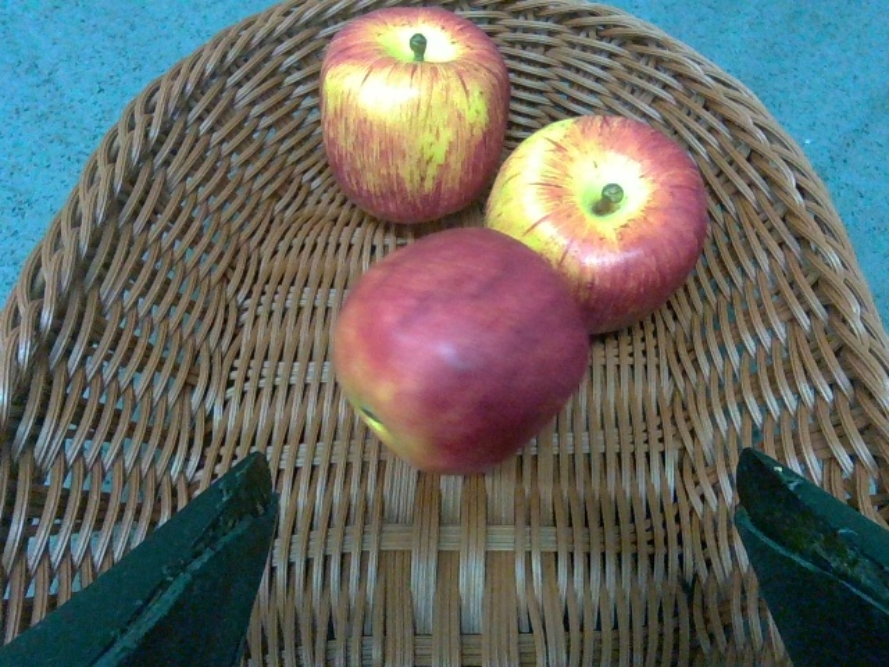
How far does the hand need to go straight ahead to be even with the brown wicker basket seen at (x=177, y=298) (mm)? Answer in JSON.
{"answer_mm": 96}
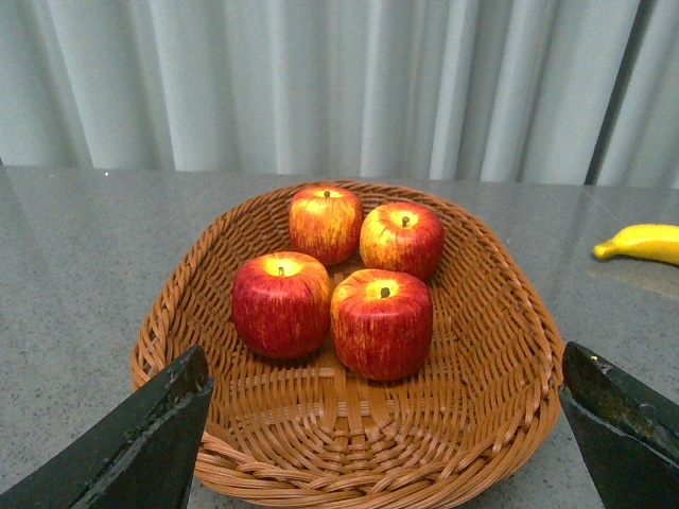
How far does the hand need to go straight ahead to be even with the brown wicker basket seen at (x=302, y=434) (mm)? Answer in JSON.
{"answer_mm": 83}
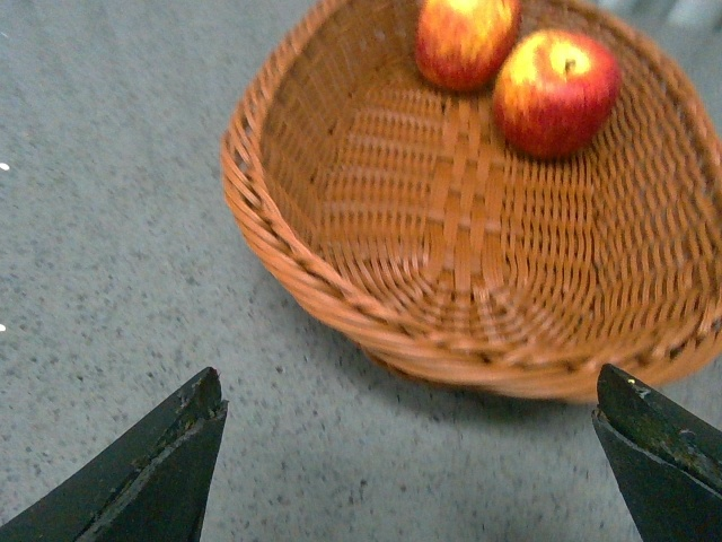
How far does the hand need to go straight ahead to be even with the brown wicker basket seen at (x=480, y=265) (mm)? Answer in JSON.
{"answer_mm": 129}
